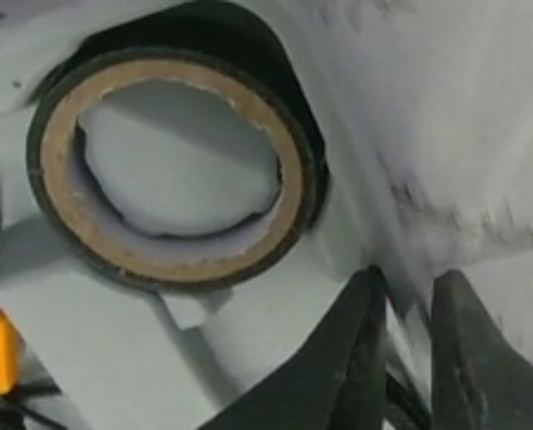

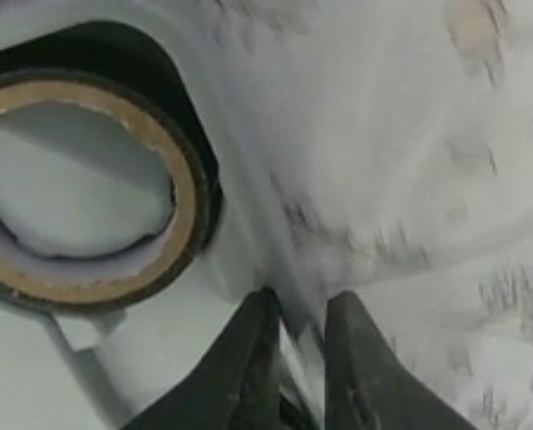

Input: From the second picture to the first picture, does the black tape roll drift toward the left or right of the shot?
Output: Right.
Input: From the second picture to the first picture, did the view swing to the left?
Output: Yes.
